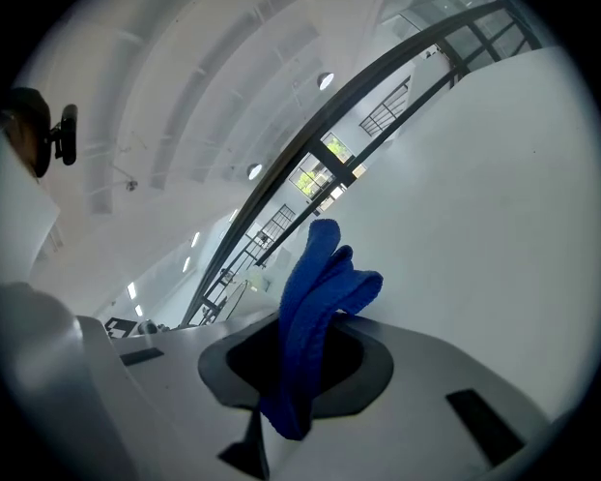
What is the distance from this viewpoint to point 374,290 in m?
0.095

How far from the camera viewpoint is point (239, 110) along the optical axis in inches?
118.45

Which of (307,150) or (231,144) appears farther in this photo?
(231,144)

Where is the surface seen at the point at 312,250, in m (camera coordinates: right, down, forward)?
(0.008, 0.007, 0.100)

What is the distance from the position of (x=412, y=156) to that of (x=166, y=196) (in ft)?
14.777

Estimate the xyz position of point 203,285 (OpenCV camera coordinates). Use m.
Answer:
(-0.802, 0.369, 1.050)

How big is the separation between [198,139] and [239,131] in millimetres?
1287

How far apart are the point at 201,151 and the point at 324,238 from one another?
15.546 feet

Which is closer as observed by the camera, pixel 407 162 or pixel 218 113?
pixel 407 162

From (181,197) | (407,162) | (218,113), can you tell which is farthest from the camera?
(181,197)

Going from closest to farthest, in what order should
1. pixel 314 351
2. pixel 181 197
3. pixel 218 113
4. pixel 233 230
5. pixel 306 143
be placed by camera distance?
pixel 314 351 < pixel 306 143 < pixel 233 230 < pixel 218 113 < pixel 181 197

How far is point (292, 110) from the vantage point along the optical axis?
4.247 m

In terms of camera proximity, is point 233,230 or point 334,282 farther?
point 233,230

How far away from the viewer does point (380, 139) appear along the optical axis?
1.602 feet

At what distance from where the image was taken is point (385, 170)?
1.047 feet

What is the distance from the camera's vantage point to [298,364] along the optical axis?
0.076m

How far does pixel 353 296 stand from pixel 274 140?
6335 millimetres

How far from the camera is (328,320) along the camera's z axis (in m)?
0.081

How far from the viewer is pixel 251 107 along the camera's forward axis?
10.501 ft

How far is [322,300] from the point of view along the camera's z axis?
8.3 cm

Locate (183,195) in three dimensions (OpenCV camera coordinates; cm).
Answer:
(-326.1, -123.8, 331.5)

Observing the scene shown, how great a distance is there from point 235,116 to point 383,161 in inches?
182.17

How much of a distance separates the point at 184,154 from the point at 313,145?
4165 mm
